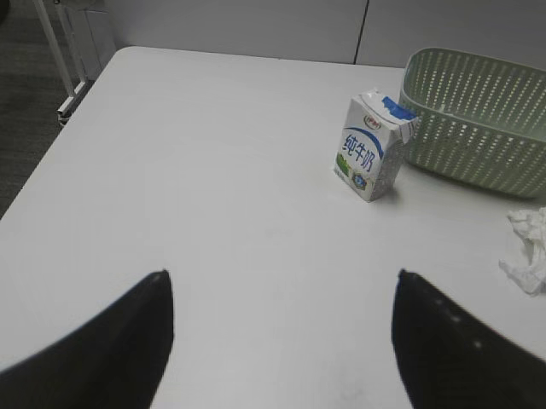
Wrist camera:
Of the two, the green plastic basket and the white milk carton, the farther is the green plastic basket.
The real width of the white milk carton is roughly 7.1 cm.
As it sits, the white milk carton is 10.8 cm tall.
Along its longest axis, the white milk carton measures 11.2 cm.
